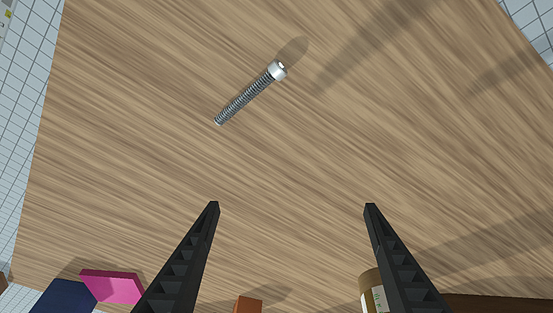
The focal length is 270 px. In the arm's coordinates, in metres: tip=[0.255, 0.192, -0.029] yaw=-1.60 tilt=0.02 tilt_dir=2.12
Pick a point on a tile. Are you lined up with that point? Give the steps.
Tile: at (113, 285)
Going straight down, the gripper lands at: (291, 159)
Error right in the picture ≈ -0.168 m
Error up in the picture ≈ -0.145 m
Picture right, in the arm's axes = (cos(yaw), sin(yaw)) = (cos(-1.60), sin(-1.60)) = (-0.029, -1.000)
Picture up, in the arm's axes = (-sin(yaw), cos(yaw)) = (1.000, -0.029)
Move = error right × picture right + error up × picture up = -0.168 × (-0.029, -1.000) + (-0.145) × (1.000, -0.029) = (-0.140, 0.172) m
Goal = tip + move = (0.255, 0.192) + (-0.140, 0.172) = (0.115, 0.364) m
Length of the move = √((-0.140)² + 0.172²) = 0.222 m
Lined up (within 0.02 m)? 0.222 ≥ 0.02, so no
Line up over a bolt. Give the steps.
Bolt: at (252, 90)
Going straight down, the gripper lands at: (291, 159)
Error right in the picture ≈ -0.019 m
Error up in the picture ≈ 0.045 m
Picture right, in the arm's axes = (cos(yaw), sin(yaw)) = (cos(-1.60), sin(-1.60)) = (-0.029, -1.000)
Picture up, in the arm's axes = (-sin(yaw), cos(yaw)) = (1.000, -0.029)
Move = error right × picture right + error up × picture up = -0.019 × (-0.029, -1.000) + 0.045 × (1.000, -0.029) = (0.046, 0.018) m
Goal = tip + move = (0.255, 0.192) + (0.046, 0.018) = (0.301, 0.210) m
Length of the move = √(0.046² + 0.018²) = 0.049 m
Lined up already (within 0.02 m)? 0.049 ≥ 0.02, so no
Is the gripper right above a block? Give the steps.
Block: at (65, 298)
Going straight down, the gripper lands at: (291, 159)
Error right in the picture ≈ -0.210 m
Error up in the picture ≈ -0.150 m
Picture right, in the arm's axes = (cos(yaw), sin(yaw)) = (cos(-1.60), sin(-1.60)) = (-0.029, -1.000)
Picture up, in the arm's axes = (-sin(yaw), cos(yaw)) = (1.000, -0.029)
Move = error right × picture right + error up × picture up = -0.210 × (-0.029, -1.000) + (-0.150) × (1.000, -0.029) = (-0.144, 0.214) m
Goal = tip + move = (0.255, 0.192) + (-0.144, 0.214) = (0.111, 0.406) m
Length of the move = √((-0.144)² + 0.214²) = 0.258 m
Lined up (within 0.02 m)? 0.258 ≥ 0.02, so no
